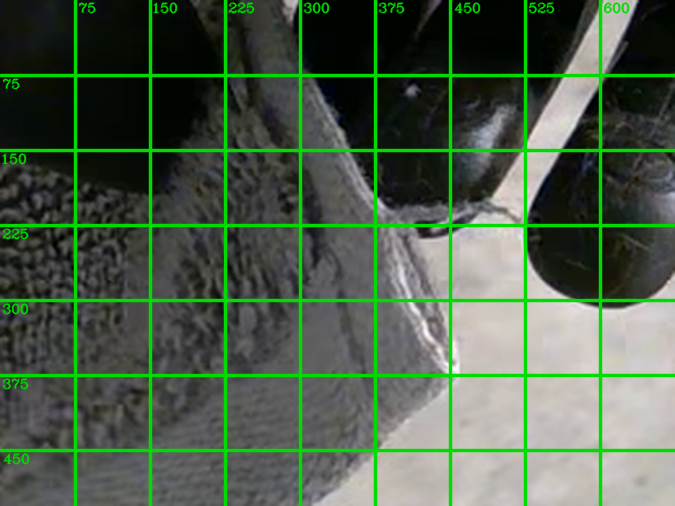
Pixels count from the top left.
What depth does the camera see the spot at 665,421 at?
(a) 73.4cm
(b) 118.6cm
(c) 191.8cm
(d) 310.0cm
a
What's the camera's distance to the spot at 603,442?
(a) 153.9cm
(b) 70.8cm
b
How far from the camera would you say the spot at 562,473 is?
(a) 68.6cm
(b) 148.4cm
a
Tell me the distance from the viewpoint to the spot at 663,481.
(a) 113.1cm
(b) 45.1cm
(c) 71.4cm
c
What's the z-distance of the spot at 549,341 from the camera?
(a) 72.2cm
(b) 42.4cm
a
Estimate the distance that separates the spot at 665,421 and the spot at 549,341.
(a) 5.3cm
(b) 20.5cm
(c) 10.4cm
c
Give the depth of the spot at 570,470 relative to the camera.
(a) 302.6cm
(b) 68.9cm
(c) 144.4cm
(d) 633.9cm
b
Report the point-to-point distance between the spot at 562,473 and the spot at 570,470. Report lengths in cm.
0.7cm
